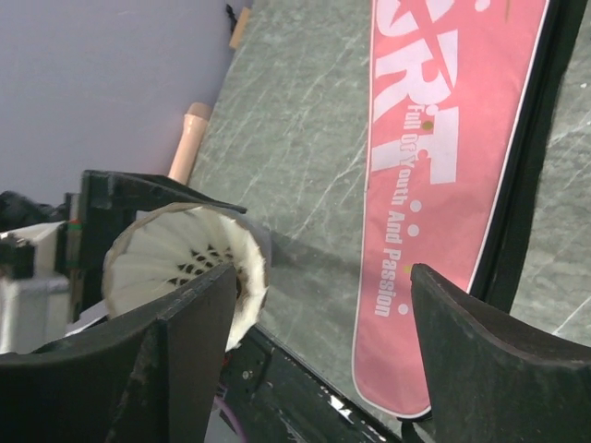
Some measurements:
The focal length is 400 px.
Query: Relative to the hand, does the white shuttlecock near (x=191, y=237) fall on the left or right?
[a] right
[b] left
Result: b
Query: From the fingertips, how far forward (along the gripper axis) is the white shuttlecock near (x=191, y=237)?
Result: 1.9 centimetres
